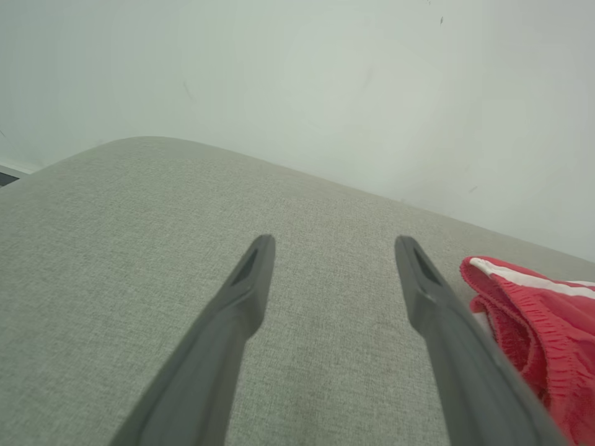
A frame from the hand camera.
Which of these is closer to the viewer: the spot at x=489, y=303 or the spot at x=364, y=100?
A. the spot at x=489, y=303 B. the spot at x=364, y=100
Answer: A.
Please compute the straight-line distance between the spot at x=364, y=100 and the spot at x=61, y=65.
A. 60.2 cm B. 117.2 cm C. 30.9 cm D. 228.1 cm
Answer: A.
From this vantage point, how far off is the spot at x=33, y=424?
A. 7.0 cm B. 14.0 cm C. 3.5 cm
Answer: B.
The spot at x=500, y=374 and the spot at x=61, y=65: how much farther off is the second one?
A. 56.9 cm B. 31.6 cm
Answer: A.
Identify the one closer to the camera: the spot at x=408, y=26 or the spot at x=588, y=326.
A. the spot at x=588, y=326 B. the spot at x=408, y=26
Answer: A.
